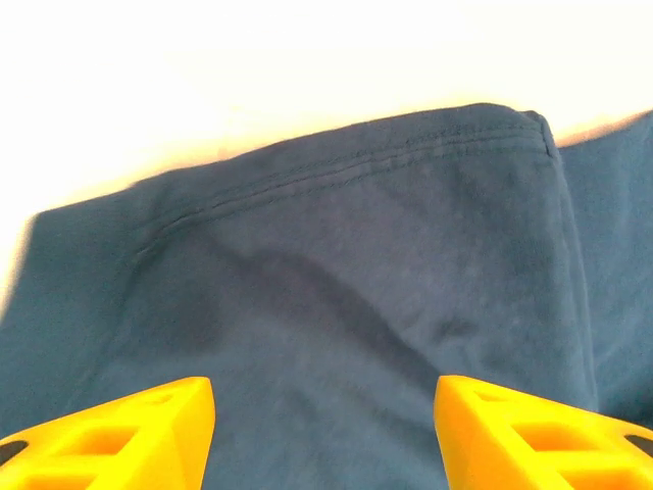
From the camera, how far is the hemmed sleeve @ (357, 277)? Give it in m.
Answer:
0.129 metres
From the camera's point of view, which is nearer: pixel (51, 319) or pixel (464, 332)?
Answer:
pixel (51, 319)
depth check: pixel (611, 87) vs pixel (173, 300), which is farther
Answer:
pixel (611, 87)
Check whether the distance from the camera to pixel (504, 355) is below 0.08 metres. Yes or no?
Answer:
no
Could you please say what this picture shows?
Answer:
It shows a dark blue-grey garment with a stitched hem on a bright white surface, seen between two yellow-orange gripper fingers.
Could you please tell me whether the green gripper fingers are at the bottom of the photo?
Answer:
They're at the bottom, but yellow-orange, not green.
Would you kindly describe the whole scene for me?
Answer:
A dark blue-grey piece of fabric, which looks like part of a garment, lies on a bright white surface. Its upper edge has a stitched hem, and there are soft folds and shadows across it. Two yellow-orange gripper fingers reach in from the bottom corners.
